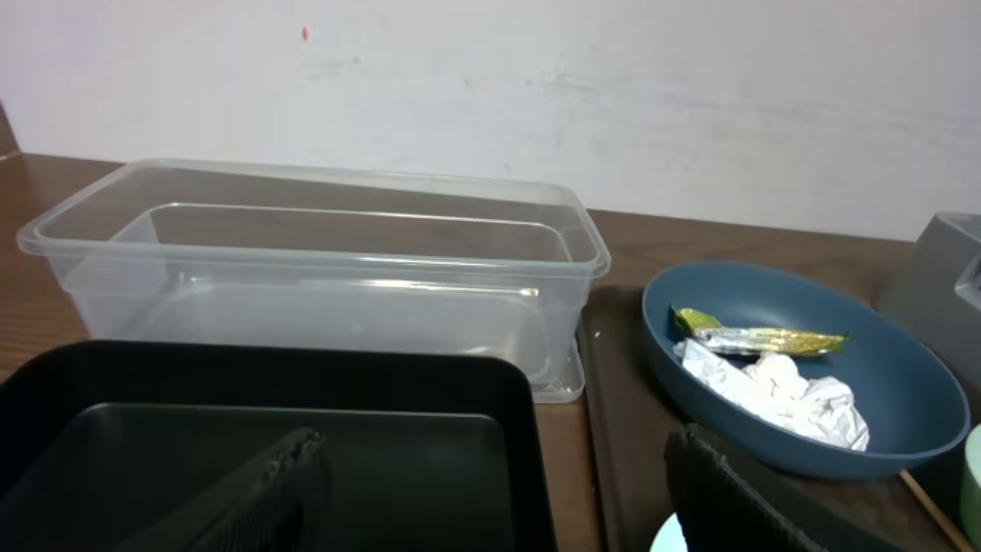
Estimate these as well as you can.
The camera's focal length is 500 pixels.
The separation between the fingertips and the black tray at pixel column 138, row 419 measures 28.4 centimeters.
The lateral offset of the blue dish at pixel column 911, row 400 from the gripper fingertips is 27.1 centimeters to the right.
The approach depth from the fingertips to the blue dish is about 18.2 centimeters.
